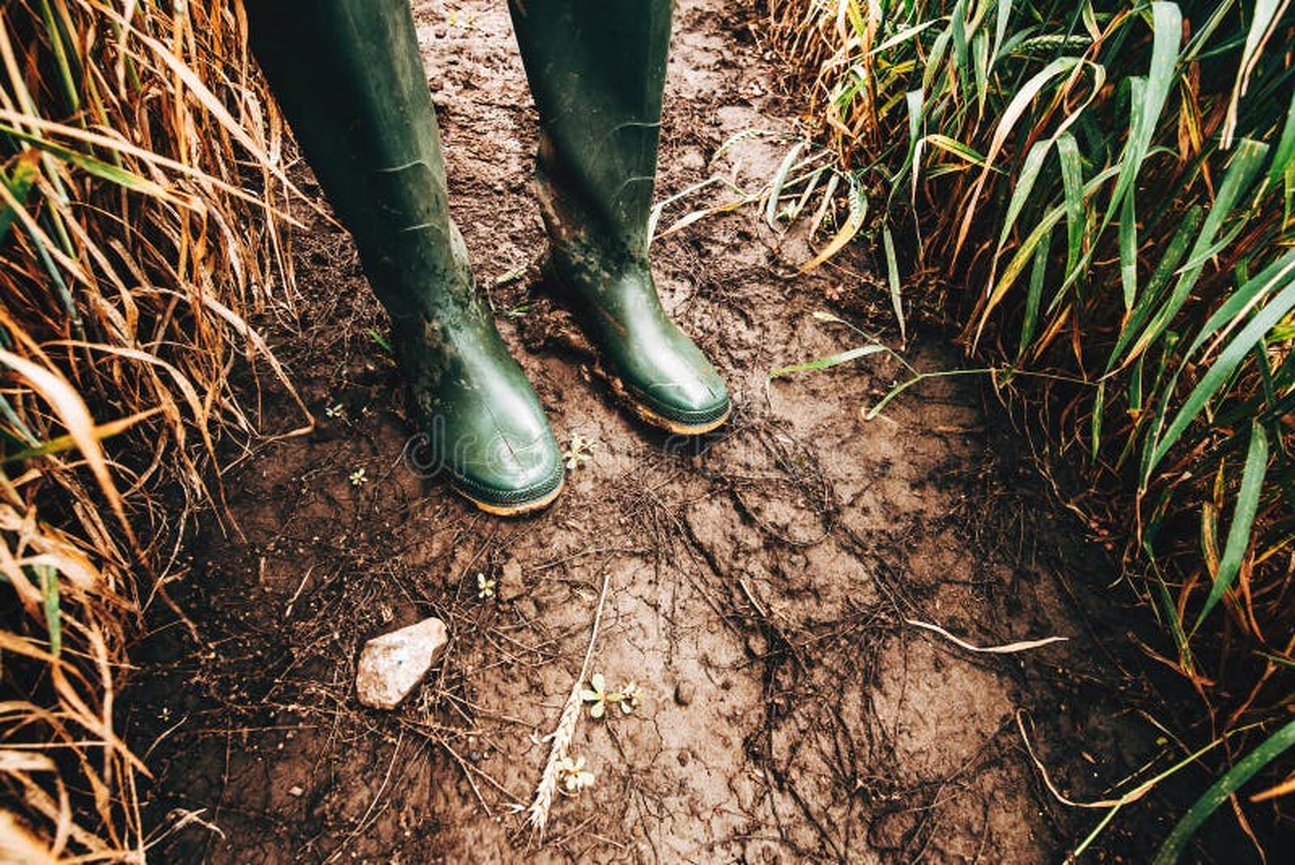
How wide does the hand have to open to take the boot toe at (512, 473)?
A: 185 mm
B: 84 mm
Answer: B
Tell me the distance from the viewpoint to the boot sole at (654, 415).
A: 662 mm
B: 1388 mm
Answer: A
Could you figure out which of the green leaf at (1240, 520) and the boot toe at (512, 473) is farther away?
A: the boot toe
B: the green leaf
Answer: A
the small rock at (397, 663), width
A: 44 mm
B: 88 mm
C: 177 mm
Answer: A
